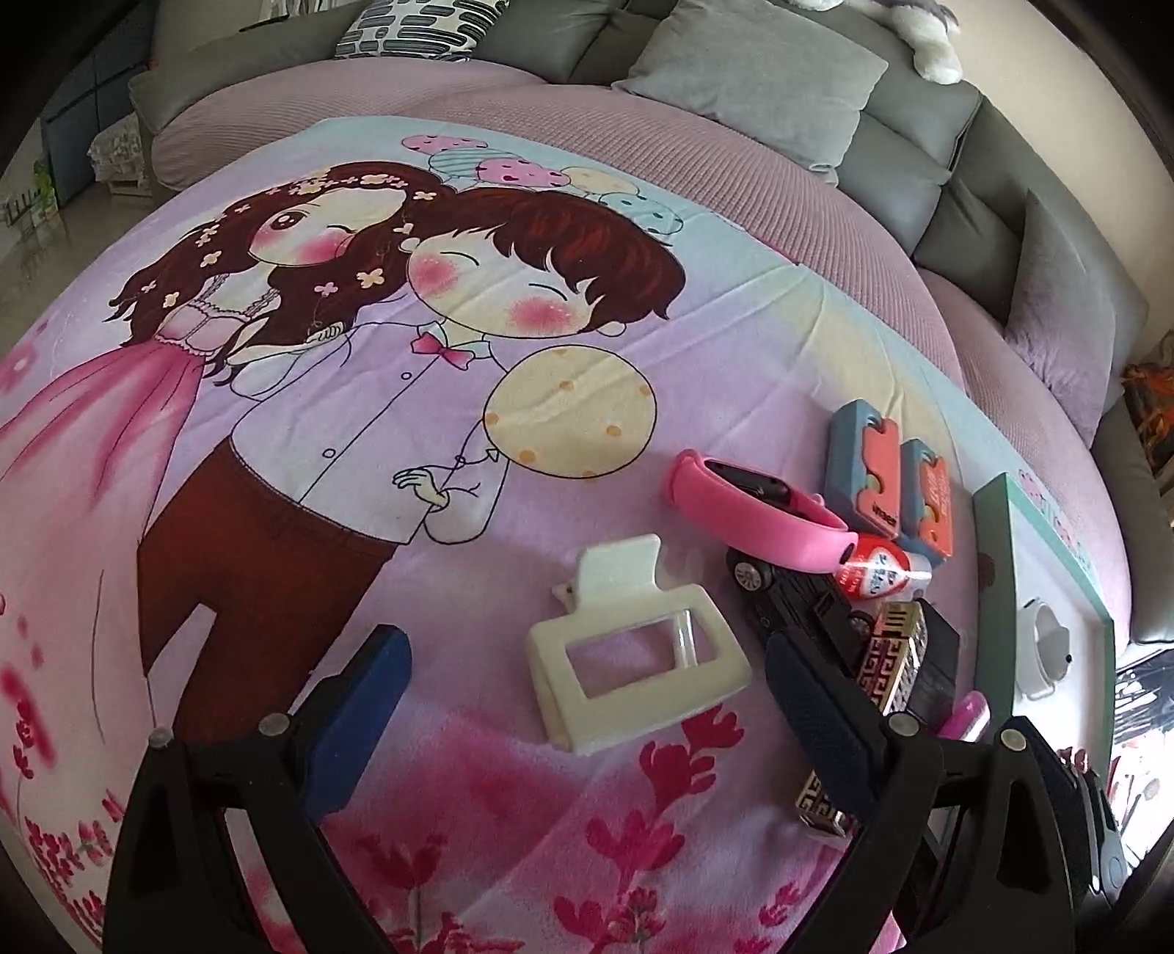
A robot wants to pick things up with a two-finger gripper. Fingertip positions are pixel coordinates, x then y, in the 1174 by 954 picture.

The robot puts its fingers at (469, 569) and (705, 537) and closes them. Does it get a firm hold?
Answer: No

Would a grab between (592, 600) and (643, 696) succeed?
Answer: No

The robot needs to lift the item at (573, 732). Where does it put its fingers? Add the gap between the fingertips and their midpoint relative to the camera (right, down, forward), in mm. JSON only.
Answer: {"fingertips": [[562, 538], [674, 757]], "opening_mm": 71, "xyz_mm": [9, 40, 120]}

